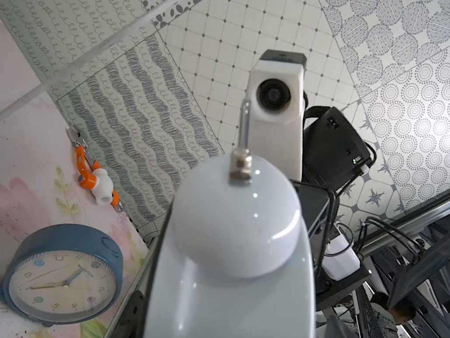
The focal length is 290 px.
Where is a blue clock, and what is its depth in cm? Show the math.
Position in the image: (61, 283)
Edges: (15, 252), (117, 298)
Size in pixels = √((117 - 15)² + (298 - 252)²) = 112 px
Physical size ≈ 12.4 cm
Depth = focal length · physical size / size in pixels = 290 · 12.4 / 112 = 32.1 cm
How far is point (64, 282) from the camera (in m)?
0.348
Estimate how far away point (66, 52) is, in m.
0.683
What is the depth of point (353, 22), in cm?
65.3
